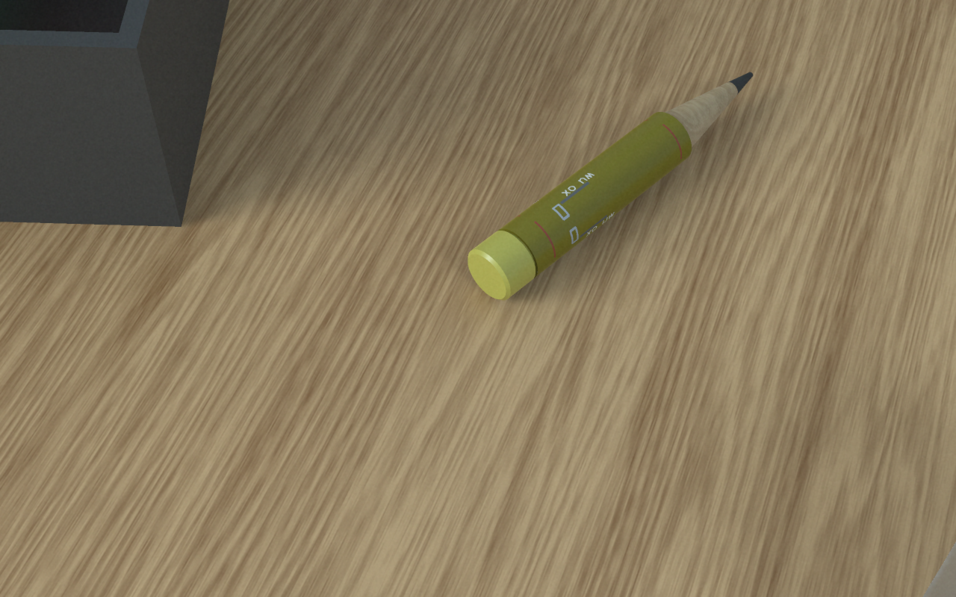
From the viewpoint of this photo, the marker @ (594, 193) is 42 cm away.
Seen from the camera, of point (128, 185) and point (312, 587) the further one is point (128, 185).
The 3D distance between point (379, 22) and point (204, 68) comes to 7 cm.
